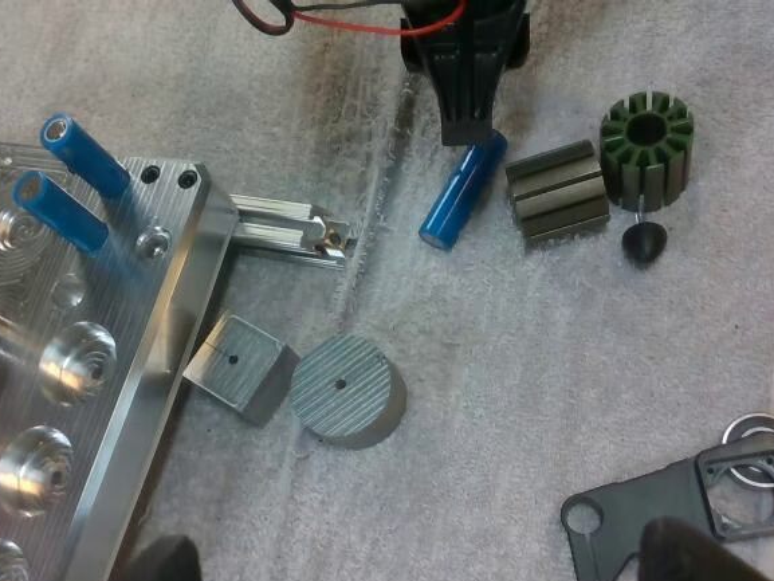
Suppose a calibration error shifted a marker from the grey square block at (239, 366) to the green stator. In which direction is the shift, right or left?
right
If a sideways scanning beam hits the ribbed dark block at (554, 192) after the grey square block at (239, 366), is it travelling toward the right or left?
right
If a sideways scanning beam hits the round disc after the ribbed dark block at (554, 192), is it travelling toward the right or left?
left
Which way, right or left, is the wrong direction to pan the camera to centre the metal fixture?
right
If the photo is rotated 90 degrees clockwise, which ends up farther right: the metal fixture or the ribbed dark block at (554, 192)?
the ribbed dark block
